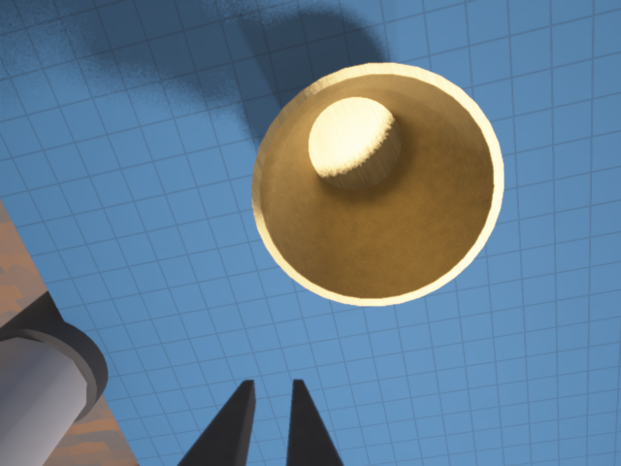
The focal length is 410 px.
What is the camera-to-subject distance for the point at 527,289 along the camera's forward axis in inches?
10.98

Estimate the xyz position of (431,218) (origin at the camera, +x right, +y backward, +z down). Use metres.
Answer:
(0.054, -0.183, -0.006)

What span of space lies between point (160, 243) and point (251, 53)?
0.444 ft

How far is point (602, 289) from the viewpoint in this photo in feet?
0.909

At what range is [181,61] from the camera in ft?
0.766

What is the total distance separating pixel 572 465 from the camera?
0.336 m

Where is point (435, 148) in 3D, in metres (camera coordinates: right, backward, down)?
(0.057, -0.188, -0.039)

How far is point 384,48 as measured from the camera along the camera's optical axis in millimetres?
227

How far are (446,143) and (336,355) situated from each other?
0.189 meters

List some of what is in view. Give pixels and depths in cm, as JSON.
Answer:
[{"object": "cup", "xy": [377, 184], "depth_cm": 25.0}]

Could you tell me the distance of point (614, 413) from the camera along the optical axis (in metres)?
0.315

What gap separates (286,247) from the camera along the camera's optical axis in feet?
0.524

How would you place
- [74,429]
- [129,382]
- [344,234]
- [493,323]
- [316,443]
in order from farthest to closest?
[74,429]
[129,382]
[493,323]
[344,234]
[316,443]

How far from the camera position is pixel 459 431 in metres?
0.327

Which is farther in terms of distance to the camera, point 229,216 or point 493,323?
point 493,323

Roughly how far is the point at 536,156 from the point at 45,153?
0.302 metres

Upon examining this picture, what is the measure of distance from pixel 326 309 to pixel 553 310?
15.8 cm

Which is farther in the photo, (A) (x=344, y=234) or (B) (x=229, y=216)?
(B) (x=229, y=216)
